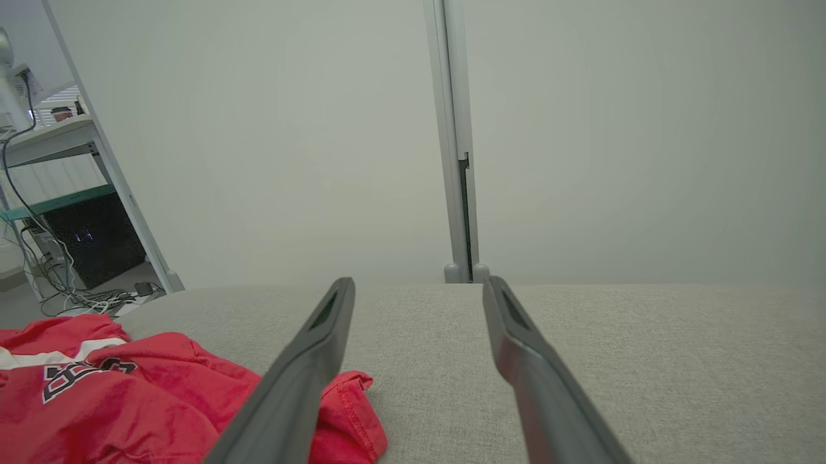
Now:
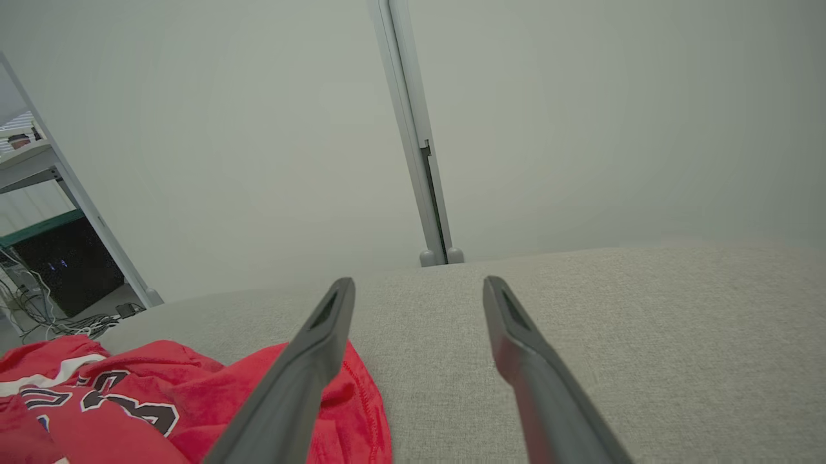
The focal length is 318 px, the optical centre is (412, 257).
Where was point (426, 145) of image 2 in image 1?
[465, 158]
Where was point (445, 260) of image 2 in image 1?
[470, 275]
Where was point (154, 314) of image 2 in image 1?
[174, 300]
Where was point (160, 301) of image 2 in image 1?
[180, 287]
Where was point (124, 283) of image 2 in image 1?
[145, 261]
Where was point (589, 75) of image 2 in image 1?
[644, 103]
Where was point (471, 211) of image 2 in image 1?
[503, 229]
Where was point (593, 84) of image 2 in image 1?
[647, 112]
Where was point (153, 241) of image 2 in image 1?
[180, 225]
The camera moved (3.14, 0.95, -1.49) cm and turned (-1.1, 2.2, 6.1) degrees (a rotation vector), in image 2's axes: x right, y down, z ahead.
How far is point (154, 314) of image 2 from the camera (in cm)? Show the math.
Same point in image 1: (174, 300)
Lens distortion: small
Without the rotation = (174, 300) rotated by (1.1, -2.2, -6.1) degrees = (161, 321)
Disparity in x = 161 - 154 = 7 px, too small to triangulate
Depth ≈ 53.9 cm
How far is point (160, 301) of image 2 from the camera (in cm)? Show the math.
Same point in image 1: (180, 287)
Lens distortion: small
Without the rotation = (180, 287) rotated by (1.1, -2.2, -6.1) degrees = (166, 307)
Disparity in x = 166 - 160 = 6 px, too small to triangulate
Depth ≈ 104.5 cm
